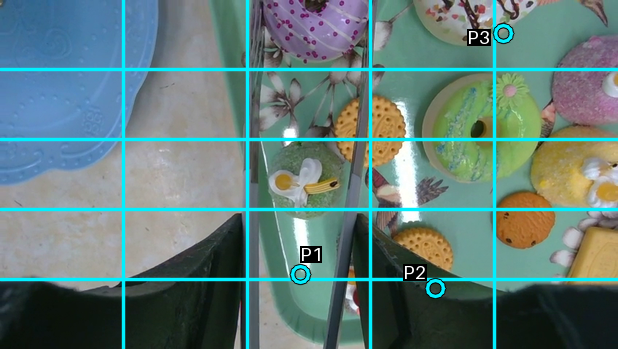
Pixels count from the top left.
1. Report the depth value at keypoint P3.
Around 200 millimeters.
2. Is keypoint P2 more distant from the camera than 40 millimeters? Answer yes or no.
Yes.
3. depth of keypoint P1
Around 256 millimeters.
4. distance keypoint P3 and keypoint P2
Around 200 millimeters.
